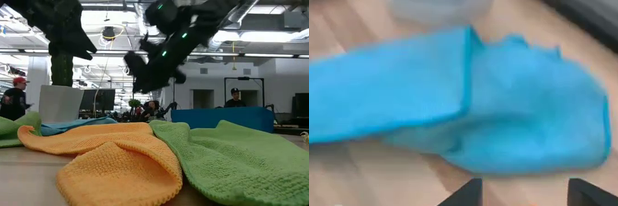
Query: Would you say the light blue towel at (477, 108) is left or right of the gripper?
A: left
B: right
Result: A
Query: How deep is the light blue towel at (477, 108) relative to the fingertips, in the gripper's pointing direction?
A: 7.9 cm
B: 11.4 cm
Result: B
